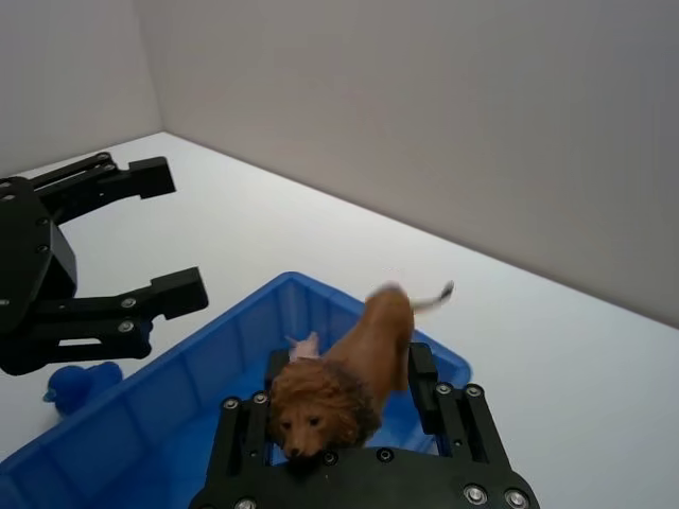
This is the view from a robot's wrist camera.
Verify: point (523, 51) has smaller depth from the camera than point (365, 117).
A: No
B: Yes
B
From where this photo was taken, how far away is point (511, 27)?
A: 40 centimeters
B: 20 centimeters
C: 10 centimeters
A
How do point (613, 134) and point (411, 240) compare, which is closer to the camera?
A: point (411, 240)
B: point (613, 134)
B
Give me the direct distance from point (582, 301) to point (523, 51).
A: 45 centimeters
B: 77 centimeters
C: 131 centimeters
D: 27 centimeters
D
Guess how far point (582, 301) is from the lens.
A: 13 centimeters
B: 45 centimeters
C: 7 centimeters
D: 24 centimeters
B
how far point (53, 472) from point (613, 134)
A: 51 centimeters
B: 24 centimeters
A
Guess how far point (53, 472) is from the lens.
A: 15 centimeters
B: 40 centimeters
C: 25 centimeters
C
